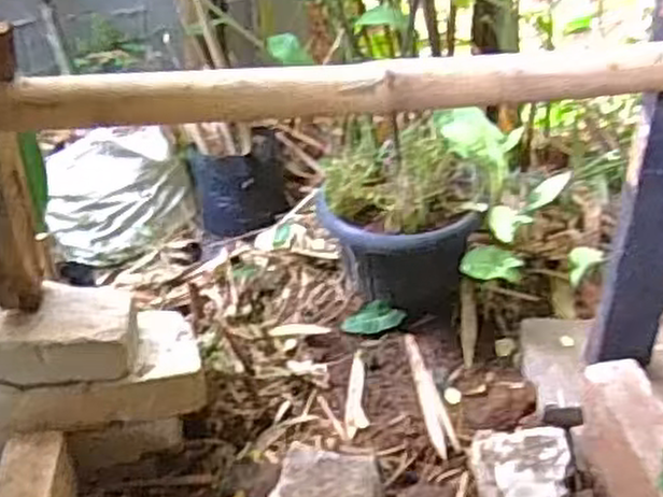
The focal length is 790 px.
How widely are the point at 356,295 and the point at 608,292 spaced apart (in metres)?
0.420

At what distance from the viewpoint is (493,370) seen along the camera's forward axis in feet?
4.196

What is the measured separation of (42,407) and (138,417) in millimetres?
126

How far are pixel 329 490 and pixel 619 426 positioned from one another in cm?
38.1

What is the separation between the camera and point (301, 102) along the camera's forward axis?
88.4 cm

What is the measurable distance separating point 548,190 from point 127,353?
757 millimetres

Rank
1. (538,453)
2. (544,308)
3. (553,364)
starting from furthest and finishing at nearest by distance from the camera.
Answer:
(544,308) > (553,364) > (538,453)

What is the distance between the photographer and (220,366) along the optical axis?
1.265 m

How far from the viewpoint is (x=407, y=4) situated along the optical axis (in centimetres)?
158.2

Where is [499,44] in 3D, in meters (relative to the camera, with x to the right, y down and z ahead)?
(0.345, -0.419, 1.625)

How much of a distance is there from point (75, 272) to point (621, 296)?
0.892m

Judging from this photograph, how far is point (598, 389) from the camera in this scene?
1.083 metres

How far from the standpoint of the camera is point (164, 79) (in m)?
0.842

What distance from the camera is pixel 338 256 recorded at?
4.839 feet

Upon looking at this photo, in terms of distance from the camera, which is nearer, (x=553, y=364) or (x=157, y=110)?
(x=157, y=110)

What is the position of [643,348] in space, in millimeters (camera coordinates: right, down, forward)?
(456, 145, 1189)

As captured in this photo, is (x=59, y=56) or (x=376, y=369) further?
(x=59, y=56)

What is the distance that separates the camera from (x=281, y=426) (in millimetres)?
1199

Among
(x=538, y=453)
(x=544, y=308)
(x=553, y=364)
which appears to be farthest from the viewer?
(x=544, y=308)

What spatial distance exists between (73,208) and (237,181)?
0.321 metres

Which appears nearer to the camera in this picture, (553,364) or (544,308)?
(553,364)

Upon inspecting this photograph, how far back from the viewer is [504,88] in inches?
35.75

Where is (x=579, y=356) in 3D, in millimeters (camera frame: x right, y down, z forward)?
(383, 166, 1249)
